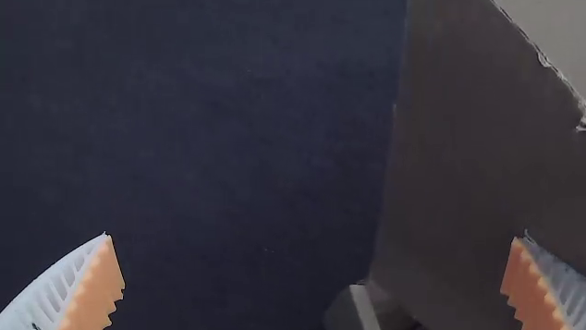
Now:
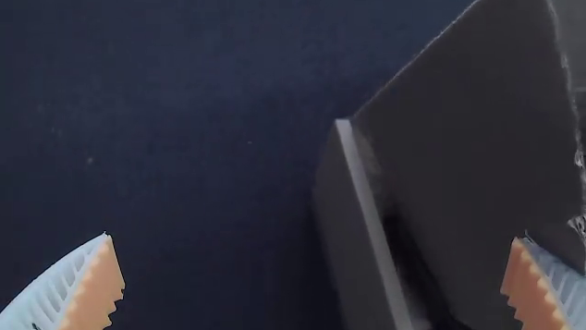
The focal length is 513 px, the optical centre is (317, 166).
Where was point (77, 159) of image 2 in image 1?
hidden
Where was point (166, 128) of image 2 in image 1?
[184, 239]
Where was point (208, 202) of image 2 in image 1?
[229, 321]
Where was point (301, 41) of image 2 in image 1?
[326, 142]
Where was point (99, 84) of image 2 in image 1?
[111, 182]
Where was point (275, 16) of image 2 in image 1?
[299, 111]
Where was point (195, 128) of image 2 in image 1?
[214, 241]
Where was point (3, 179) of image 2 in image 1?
[13, 277]
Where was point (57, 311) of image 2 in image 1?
on the gripper
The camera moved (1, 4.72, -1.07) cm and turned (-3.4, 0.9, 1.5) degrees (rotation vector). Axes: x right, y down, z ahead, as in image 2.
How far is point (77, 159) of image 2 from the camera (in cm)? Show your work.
Same point in image 1: hidden, so can't triangulate
Estimated depth ≈ 26.5 cm
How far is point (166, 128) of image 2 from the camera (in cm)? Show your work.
Same point in image 1: (184, 239)
Lens distortion: too large to triangulate
Estimated depth ≈ 28.0 cm
